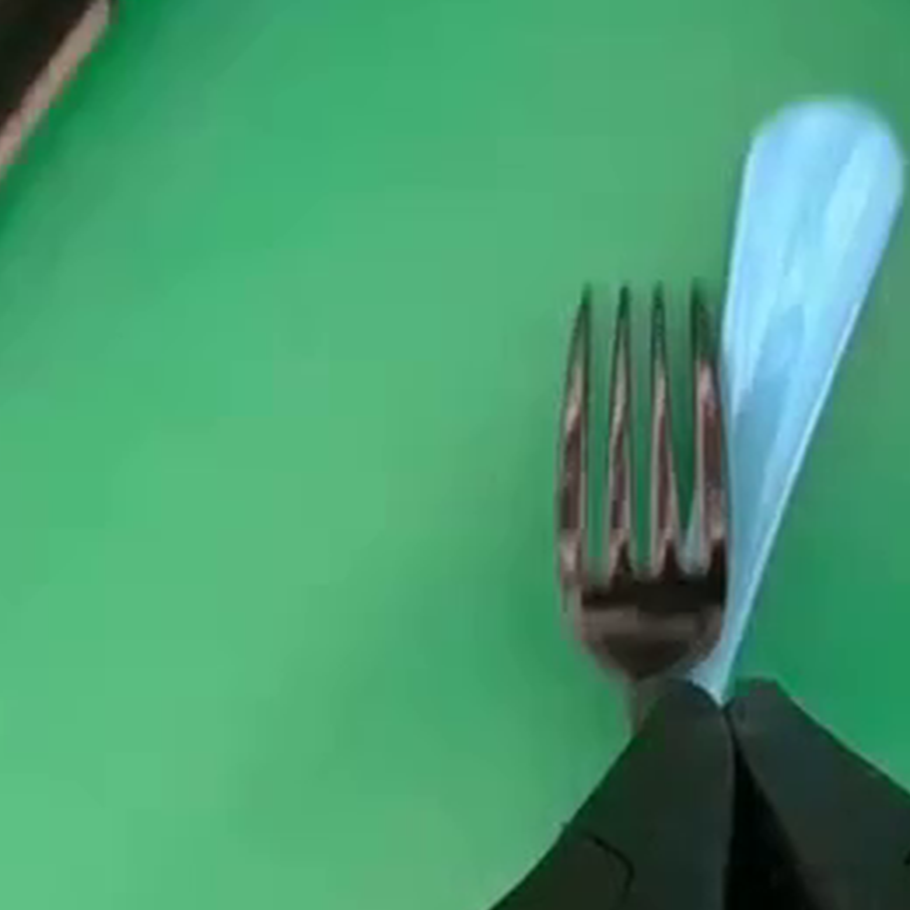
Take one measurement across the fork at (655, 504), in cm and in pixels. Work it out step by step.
Physical size ≈ 2.3 cm
Edge pixels: (558, 504), (726, 504)
Apparent size = 726 - 558 = 168 px
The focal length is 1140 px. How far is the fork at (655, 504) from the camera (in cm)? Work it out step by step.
Distance from the camera = focal length * physical size / apparent size = 1140 * 2.3 / 168 = 15.6 cm
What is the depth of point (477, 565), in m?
0.168
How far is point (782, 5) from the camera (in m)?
0.158
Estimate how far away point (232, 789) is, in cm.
17.5
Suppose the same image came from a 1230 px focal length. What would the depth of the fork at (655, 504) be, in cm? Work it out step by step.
Distance from the camera = focal length * physical size / apparent size = 1230 * 2.3 / 168 = 16.8 cm
